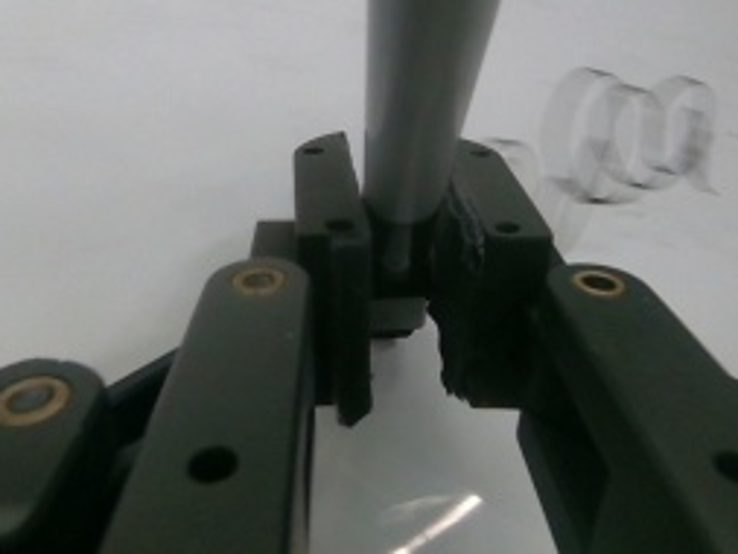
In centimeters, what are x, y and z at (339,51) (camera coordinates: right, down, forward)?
(-0.7, -5.2, 14.2)

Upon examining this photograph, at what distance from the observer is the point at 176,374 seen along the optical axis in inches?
2.47

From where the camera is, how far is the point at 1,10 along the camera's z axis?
0.376ft

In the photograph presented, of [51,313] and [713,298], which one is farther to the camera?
[713,298]

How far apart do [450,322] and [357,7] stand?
0.298 feet

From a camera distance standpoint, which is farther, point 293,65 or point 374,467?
point 293,65

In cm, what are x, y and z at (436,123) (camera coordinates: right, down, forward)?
(0.8, -1.9, 7.9)

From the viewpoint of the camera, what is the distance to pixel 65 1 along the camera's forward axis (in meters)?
0.120

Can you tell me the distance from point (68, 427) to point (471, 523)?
0.080 metres

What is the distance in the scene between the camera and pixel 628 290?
0.079 m

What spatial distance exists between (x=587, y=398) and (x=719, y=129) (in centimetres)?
15.3

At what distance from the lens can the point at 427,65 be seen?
0.070 metres

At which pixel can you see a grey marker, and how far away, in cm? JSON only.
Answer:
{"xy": [433, 62], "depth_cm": 7.0}

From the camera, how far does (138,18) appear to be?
125mm

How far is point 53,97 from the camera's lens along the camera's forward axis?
0.113 meters

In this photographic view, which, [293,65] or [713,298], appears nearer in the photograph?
[293,65]

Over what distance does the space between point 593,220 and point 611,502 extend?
101 millimetres

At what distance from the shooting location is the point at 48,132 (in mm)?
110
